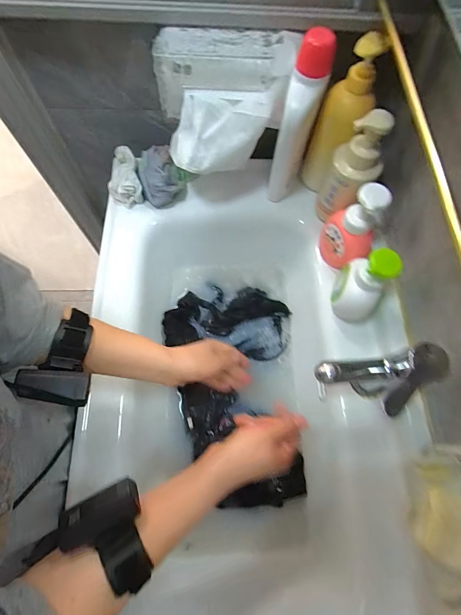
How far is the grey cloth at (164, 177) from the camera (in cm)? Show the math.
Edge pixels: (161, 145), (161, 208)
True size ≈ 11.8 cm
Size in pixels = 208 - 145 = 63 px
Focal length ≈ 310 px
Depth = focal length × true size / size in pixels = 310 × 11.8 / 63 = 58.1 cm
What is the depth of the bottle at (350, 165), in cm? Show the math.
Edge pixels: (369, 111), (326, 221)
True size ≈ 18.5 cm
Size in pixels = √((369 - 326)² + (221 - 111)²) = 118 px
Depth = focal length × true size / size in pixels = 310 × 18.5 / 118 = 48.6 cm
